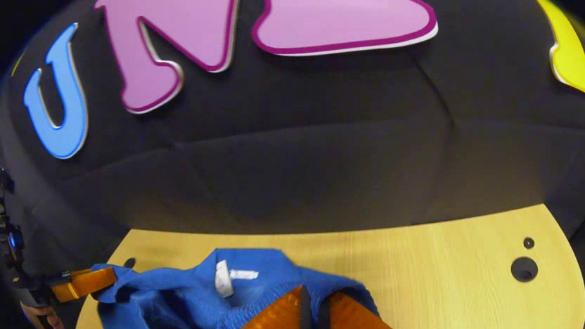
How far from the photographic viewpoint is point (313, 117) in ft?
0.72

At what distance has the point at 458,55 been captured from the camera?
5.54 inches

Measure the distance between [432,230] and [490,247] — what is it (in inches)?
4.73

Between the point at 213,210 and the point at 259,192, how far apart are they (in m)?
0.12

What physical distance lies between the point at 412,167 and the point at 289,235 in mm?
266

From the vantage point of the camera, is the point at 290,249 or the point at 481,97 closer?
the point at 481,97

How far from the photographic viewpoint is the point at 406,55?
0.16 m

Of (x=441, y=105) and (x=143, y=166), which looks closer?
(x=441, y=105)

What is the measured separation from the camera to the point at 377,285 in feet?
0.87

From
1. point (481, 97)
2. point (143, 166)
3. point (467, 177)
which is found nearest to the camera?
point (481, 97)

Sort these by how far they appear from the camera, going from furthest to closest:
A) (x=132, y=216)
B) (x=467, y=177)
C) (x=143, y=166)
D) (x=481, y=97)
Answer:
1. (x=132, y=216)
2. (x=143, y=166)
3. (x=467, y=177)
4. (x=481, y=97)

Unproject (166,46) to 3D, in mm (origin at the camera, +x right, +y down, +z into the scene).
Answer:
(-135, -148, 180)

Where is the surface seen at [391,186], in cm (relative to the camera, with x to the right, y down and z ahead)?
(12.9, 3.0, 27.0)

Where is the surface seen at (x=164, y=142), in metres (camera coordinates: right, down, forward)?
(-0.173, -0.039, 0.267)

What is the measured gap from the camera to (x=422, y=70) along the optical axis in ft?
0.53

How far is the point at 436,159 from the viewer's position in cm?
22.5

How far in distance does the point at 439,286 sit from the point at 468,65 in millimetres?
323

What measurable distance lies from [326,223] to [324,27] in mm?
315

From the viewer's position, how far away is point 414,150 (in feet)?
0.73

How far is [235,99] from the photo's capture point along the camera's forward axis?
0.22m

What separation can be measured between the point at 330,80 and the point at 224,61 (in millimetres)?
103

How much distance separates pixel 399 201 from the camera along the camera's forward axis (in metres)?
0.29

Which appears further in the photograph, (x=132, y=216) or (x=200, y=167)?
(x=132, y=216)
